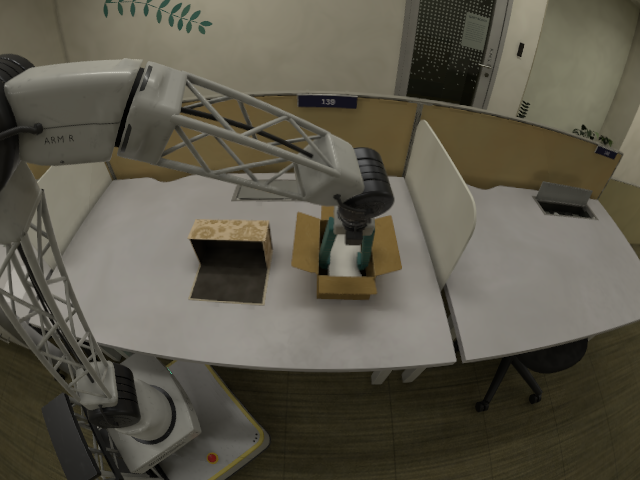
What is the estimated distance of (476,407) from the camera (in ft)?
3.915

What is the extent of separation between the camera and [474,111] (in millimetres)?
1006

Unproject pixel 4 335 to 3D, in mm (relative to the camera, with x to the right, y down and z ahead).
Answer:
(-2176, 659, 1112)

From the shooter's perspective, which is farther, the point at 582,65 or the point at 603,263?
the point at 582,65

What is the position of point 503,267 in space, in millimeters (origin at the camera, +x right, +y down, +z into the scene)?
(642, 96, 893)

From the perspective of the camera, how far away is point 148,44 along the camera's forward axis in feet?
6.241

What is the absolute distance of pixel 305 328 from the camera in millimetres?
746

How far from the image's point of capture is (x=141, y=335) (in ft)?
2.285

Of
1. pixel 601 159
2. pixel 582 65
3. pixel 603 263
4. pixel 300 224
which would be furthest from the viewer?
pixel 582 65

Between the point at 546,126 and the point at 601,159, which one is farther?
the point at 601,159

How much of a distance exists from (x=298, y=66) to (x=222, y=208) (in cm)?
176.1

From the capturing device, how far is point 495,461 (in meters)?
0.990

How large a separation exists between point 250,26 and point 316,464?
2907 mm

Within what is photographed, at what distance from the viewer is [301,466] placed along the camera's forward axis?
104.5cm

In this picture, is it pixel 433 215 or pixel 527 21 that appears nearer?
pixel 433 215

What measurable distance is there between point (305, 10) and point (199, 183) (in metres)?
1.735

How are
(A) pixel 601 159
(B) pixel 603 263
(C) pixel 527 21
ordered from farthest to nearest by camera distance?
(C) pixel 527 21
(A) pixel 601 159
(B) pixel 603 263

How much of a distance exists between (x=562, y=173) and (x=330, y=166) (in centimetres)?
155.0

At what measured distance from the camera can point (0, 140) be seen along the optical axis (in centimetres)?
12.9

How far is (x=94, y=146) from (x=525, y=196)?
5.139 ft

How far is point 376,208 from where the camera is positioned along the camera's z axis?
1.453 feet

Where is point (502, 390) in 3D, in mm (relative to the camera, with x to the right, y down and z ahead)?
(997, 822, 1253)

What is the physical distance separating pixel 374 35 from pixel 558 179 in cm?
175.2
